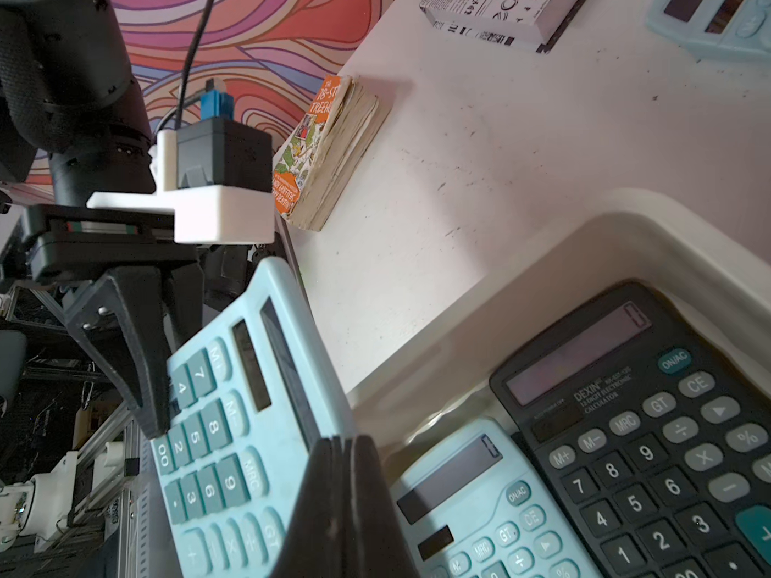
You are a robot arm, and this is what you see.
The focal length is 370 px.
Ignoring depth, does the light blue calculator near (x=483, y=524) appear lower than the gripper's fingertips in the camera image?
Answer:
Yes.
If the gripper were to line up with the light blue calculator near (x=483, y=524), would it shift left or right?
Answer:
Right.
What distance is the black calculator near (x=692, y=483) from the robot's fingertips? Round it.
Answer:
~22 centimeters.
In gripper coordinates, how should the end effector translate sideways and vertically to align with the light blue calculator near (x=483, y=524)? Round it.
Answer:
9 centimeters to the right; 19 centimeters down.
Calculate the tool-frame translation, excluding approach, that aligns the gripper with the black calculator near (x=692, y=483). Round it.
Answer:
18 centimeters to the right; 11 centimeters down.
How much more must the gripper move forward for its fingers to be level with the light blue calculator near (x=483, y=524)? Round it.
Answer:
~9 centimeters.
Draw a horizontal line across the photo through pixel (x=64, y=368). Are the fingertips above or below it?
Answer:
Below.
